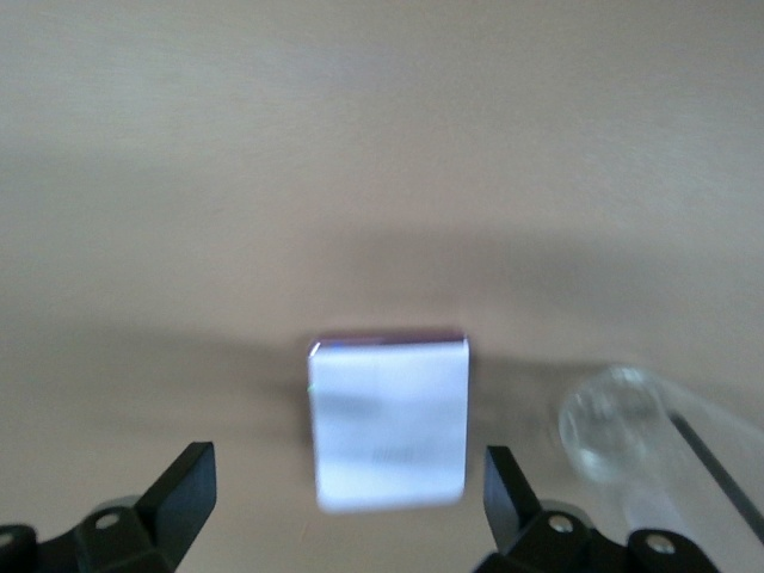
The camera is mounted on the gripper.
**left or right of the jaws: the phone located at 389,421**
Right.

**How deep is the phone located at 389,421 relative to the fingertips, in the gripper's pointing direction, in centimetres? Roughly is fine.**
6 cm.

